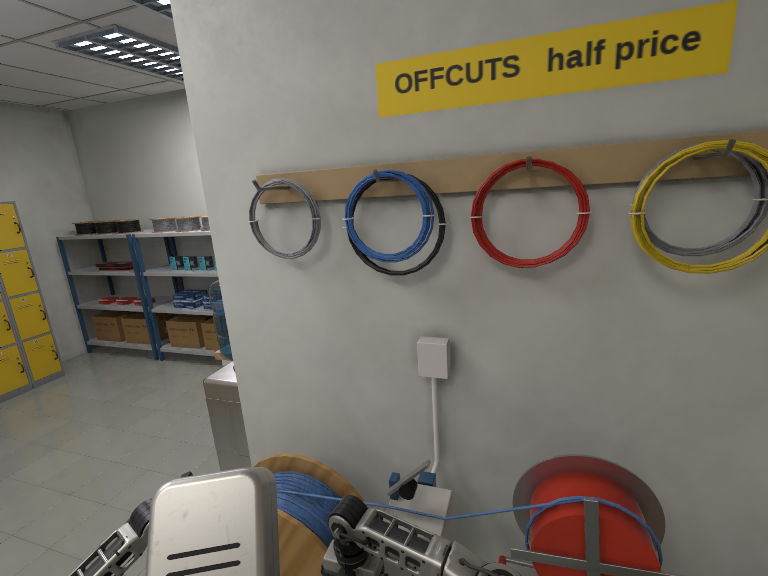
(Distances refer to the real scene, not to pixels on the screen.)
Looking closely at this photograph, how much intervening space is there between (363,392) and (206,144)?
86.7cm

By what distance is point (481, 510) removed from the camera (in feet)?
3.873

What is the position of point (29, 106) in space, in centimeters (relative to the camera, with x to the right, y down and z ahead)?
(-376.1, -192.6, 422.7)

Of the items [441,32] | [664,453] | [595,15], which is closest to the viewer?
[595,15]

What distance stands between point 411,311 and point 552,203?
440mm

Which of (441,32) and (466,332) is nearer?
(441,32)

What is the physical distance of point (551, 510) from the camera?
79.0 cm

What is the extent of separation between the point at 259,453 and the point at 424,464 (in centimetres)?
80.0

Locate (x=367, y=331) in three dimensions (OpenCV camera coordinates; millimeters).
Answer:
(-48, 126, 1149)

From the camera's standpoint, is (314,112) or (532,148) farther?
(314,112)

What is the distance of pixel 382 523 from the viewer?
28.51 inches

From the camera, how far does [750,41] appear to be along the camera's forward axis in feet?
2.395

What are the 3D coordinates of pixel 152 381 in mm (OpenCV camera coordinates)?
(-2274, 919, 3914)

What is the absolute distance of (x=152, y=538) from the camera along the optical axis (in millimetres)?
410

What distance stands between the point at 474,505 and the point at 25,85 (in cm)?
484.2

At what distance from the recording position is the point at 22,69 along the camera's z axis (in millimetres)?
3132

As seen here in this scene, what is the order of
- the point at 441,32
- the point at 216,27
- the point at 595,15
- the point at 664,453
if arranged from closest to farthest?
the point at 595,15
the point at 441,32
the point at 664,453
the point at 216,27

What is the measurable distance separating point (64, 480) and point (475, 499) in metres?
2.801

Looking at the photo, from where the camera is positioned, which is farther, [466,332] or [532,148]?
[466,332]

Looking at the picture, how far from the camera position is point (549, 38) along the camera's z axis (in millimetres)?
827

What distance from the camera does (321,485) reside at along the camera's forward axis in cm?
108.4

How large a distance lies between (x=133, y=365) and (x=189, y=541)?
4698 mm

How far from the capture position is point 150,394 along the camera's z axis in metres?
3.654
